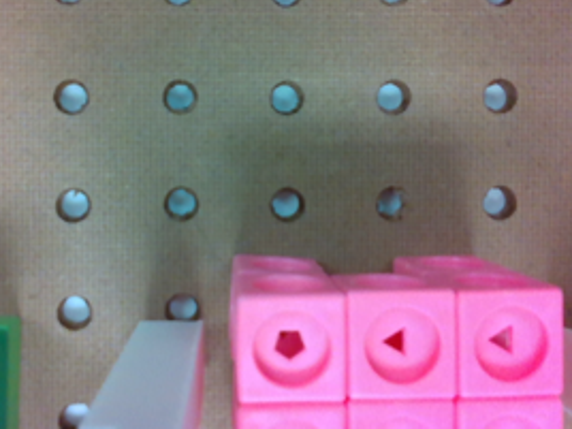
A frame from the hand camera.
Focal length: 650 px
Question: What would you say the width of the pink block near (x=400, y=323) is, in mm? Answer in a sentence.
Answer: The estimated width of the pink block near (x=400, y=323) is 19 millimetres.

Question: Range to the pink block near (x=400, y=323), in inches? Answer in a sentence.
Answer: The depth of the pink block near (x=400, y=323) is 4.6 inches.

